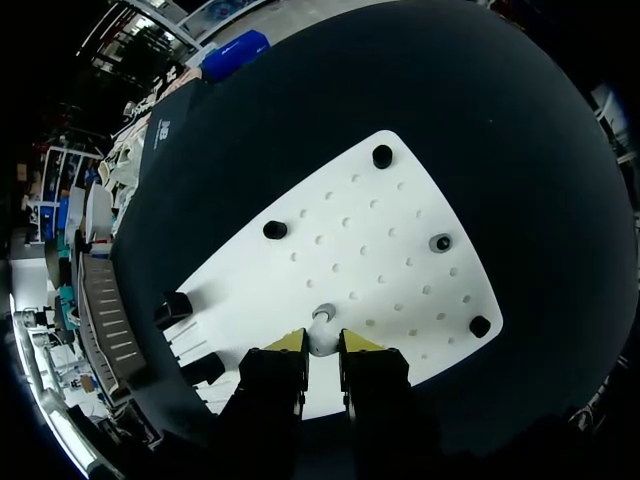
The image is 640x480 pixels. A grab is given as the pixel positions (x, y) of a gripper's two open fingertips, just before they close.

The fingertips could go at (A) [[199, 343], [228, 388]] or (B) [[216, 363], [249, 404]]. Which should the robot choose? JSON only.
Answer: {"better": "A", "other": "finger_hits_object"}

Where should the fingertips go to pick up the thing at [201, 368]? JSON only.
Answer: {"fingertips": [[195, 346], [222, 388]]}

